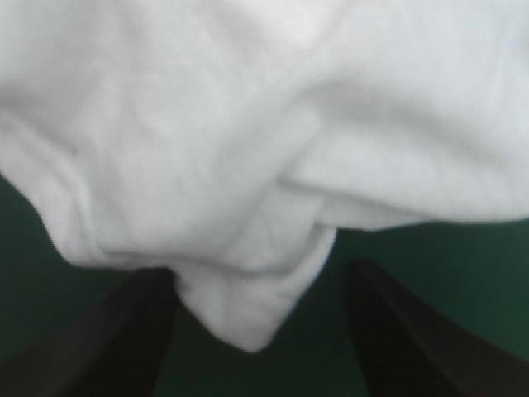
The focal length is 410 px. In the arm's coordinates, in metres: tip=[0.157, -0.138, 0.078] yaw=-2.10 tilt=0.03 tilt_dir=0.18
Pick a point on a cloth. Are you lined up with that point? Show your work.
Cloth: pixel (201, 138)
Where the gripper would land: (266, 285)
Gap right in the picture ≈ -0.014 m
Gap up in the picture ≈ 0.047 m
Picture right, in the arm's axes = (cos(yaw), sin(yaw)) = (cos(-2.10), sin(-2.10)) = (-0.505, -0.863)
Picture up, in the arm's axes = (-sin(yaw), cos(yaw)) = (0.863, -0.505)
Move = gap right × picture right + gap up × picture up = -0.014 × (-0.505, -0.863) + 0.047 × (0.863, -0.505) = (0.048, -0.012) m
Target = tip + move = (0.157, -0.138) + (0.048, -0.012) = (0.205, -0.150) m
Length of the move = √(0.048² + (-0.012)²) = 0.049 m
Lined up (within 0.02 m)? 0.049 ≥ 0.02, so no
